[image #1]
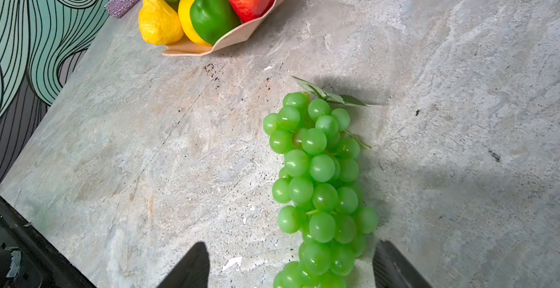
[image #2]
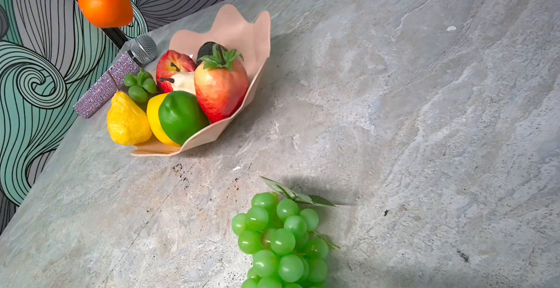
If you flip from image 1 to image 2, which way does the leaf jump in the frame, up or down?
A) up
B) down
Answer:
B) down
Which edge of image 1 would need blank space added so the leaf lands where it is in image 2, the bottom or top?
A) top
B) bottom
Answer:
A) top
